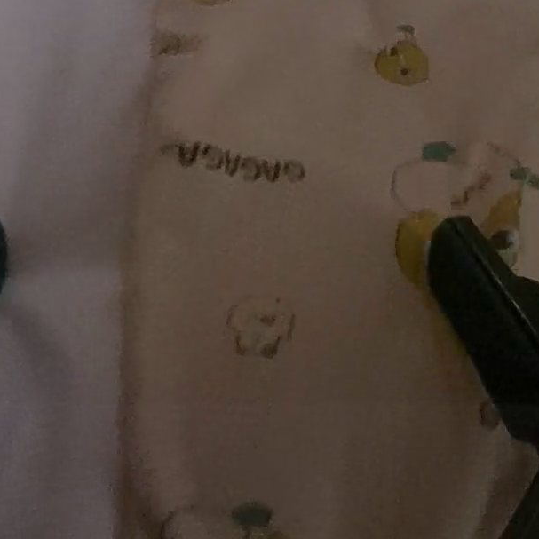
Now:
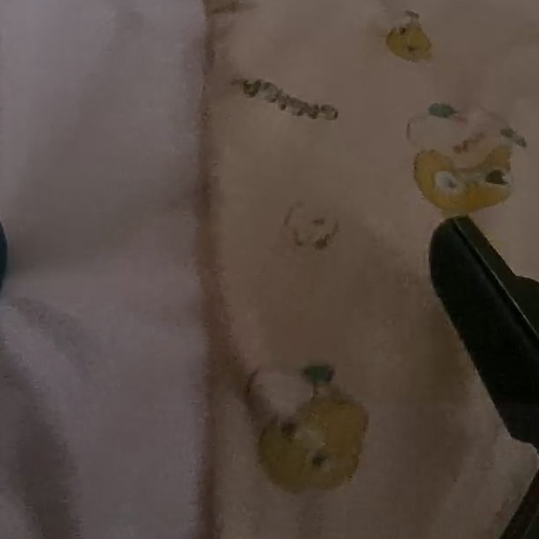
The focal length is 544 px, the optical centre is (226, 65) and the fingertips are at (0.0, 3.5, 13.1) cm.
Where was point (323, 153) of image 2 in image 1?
[285, 224]
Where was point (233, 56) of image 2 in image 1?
[168, 113]
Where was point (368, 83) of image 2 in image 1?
[348, 124]
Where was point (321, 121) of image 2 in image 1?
[284, 182]
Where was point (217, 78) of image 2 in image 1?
[147, 142]
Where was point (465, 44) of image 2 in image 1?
[470, 58]
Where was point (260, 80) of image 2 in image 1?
[199, 142]
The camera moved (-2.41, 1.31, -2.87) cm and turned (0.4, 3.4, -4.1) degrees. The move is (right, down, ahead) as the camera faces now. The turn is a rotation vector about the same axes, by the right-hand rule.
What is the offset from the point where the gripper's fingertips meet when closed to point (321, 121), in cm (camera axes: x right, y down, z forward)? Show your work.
Match in image 1: (284, 182)
Lens distortion: small
Corrected for the turn = (284, 182) rotated by (-0.4, -3.4, 4.1) degrees = (243, 188)
Disparity in x = 243 − 321 = -78 px
Pixels from centre = 243 − 226 = 17 px
Depth = (focal length × move right − pixels from centre × move ahead) ÷ disparity = (544 × (-2.41) − 17 × (-2.87)) ÷ (-78) = (-1311.04 − (-48.79)) ÷ (-78) = -1262.25 ÷ (-78) = 16.2 cm
Right of the camera = (x − centre x) × depth ÷ focal length = (321 − 226) × 16.2 ÷ 544 = 2.8 cm
Down from the camera = (y − centre y) × depth ÷ focal length = (121 − 65) × 16.2 ÷ 544 = 1.7 cm
From the fingertips = (right, down, depth) − fingertips = (2.8, 1.7, 16.2) − (0.0, 3.5, 13.1) = (2.8, -1.8, 3.1) cm
If I closed now, would that point be between the fingertips? no
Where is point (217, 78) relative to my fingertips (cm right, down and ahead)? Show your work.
Match in image 1: (147, 142)
Lens distortion: small
Corrected for the turn = (147, 142) rotated by (-0.4, -3.4, 4.1) degrees = (108, 140)
Disparity in x = 108 − 217 = -109 px
Pixels from centre = 108 − 226 = -118 px
Depth = (focal length × move right − pixels from centre × move ahead) ÷ disparity = (544 × (-2.41) − (-118) × (-2.87)) ÷ (-109) = (-1311.04 − 338.66) ÷ (-109) = -1649.7 ÷ (-109) = 15.1 cm
Right of the camera = (x − centre x) × depth ÷ focal length = (217 − 226) × 15.1 ÷ 544 = -0.2 cm
Down from the camera = (y − centre y) × depth ÷ focal length = (78 − 65) × 15.1 ÷ 544 = 0.4 cm
From the fingertips = (right, down, depth) − fingertips = (-0.2, 0.4, 15.1) − (0.0, 3.5, 13.1) = (-0.2, -3.1, 2.0) cm
If I closed now, would that point be between the fingertips? no
